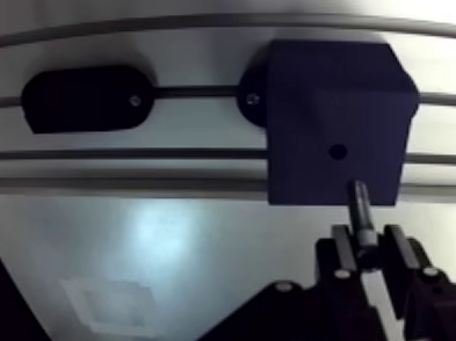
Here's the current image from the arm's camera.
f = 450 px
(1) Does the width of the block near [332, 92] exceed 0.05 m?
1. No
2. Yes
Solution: 2
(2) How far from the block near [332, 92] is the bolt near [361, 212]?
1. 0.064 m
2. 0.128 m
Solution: 1
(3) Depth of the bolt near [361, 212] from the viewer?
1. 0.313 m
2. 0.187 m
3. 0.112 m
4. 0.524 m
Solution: 2
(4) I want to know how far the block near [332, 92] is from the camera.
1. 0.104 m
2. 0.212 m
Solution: 2
